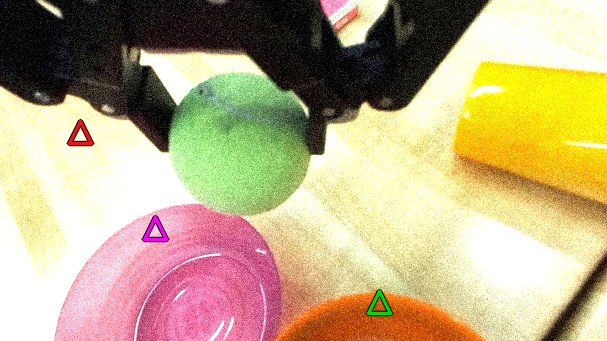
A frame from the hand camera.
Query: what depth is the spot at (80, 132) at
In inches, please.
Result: Approx. 12.7 in.
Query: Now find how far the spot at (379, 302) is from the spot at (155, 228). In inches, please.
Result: Approx. 5.5 in.
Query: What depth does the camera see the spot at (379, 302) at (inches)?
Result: Approx. 6.2 in.
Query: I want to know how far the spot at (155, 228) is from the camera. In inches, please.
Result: Approx. 8.4 in.
